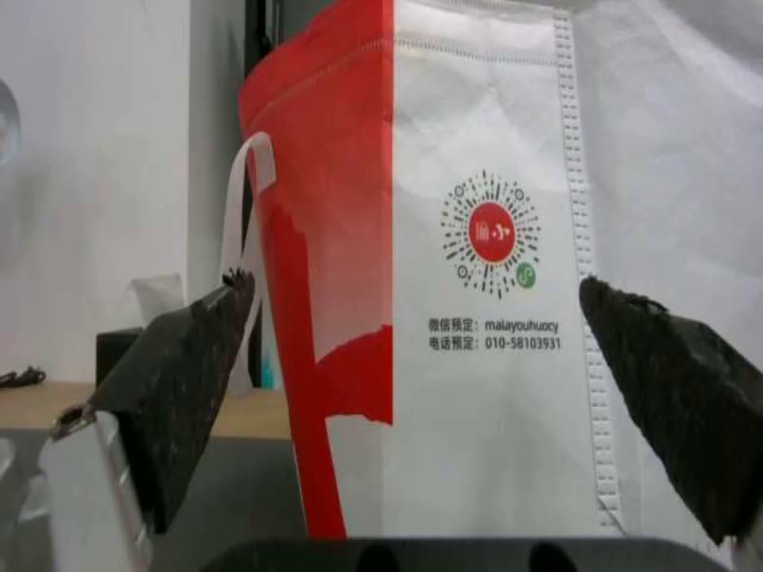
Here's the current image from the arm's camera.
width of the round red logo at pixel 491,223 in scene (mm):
22
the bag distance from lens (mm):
188
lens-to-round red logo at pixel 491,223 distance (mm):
182
